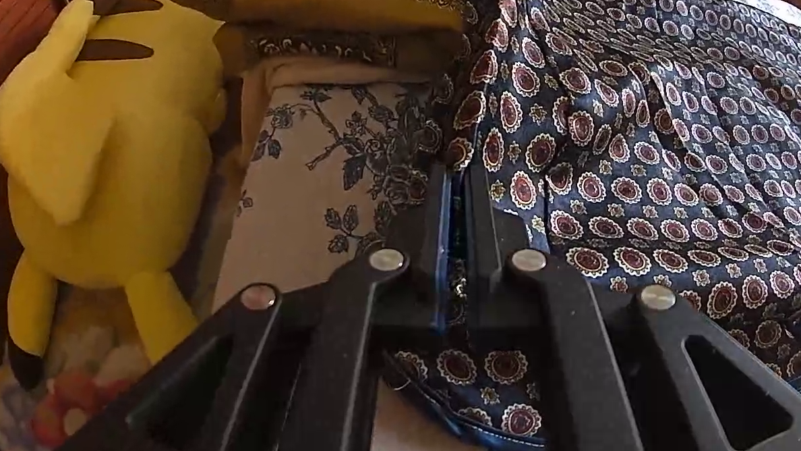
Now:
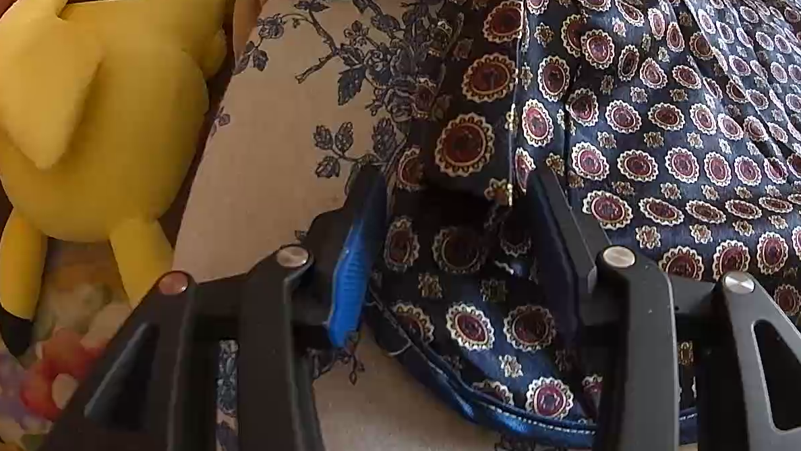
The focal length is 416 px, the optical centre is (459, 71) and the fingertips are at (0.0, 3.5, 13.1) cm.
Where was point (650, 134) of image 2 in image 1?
[613, 205]
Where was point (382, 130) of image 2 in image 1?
[382, 212]
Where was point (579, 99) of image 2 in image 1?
[558, 171]
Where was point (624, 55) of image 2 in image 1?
[599, 133]
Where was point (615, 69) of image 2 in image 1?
[591, 145]
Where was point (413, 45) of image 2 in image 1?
[406, 134]
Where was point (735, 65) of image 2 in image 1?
[697, 133]
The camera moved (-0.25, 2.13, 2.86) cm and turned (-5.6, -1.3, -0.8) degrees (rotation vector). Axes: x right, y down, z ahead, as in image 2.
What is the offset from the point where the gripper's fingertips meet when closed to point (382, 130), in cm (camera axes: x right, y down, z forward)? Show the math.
Match in image 1: (382, 212)
Lens distortion: too large to triangulate
Depth by eye ≈ 13.9 cm
Right of the camera = (x − centre x) × depth / focal length = (382 − 459) × 13.9 / 416 = -2.6 cm
Down from the camera = (y − centre y) × depth / focal length = (130 − 71) × 13.9 / 416 = 2.0 cm
Offset = (right, down, depth) − fingertips = (-2.6, 2.0, 13.9) − (0.0, 3.5, 13.1) = (-2.6, -1.5, 0.8) cm
Between the fingers? maybe
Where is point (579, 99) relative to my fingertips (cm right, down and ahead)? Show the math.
Match in image 1: (558, 171)
Lens distortion: too large to triangulate
Depth by eye ≈ 14.9 cm
Right of the camera = (x − centre x) × depth / focal length = (579 − 459) × 14.9 / 416 = 4.3 cm
Down from the camera = (y − centre y) × depth / focal length = (99 − 71) × 14.9 / 416 = 1.0 cm
Offset = (right, down, depth) − fingertips = (4.3, 1.0, 14.9) − (0.0, 3.5, 13.1) = (4.3, -2.5, 1.8) cm
Between the fingers? no
